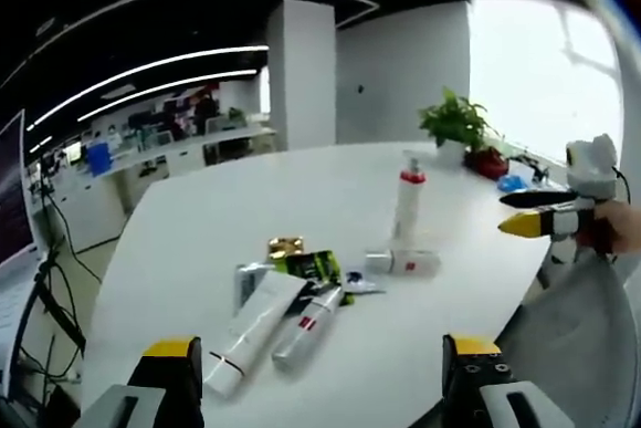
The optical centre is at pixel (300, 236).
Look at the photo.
### Where is the white tube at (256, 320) located with respect to the camera? Answer as x, y, z in cm, with axes x right, y down, z forward.
(-6.6, 9.0, 24.7)

### Where in 3D space is the white bottle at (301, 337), relative to the camera? Use the camera axes x right, y down, z forward and give the answer in cm.
(-1.5, 10.0, 22.5)

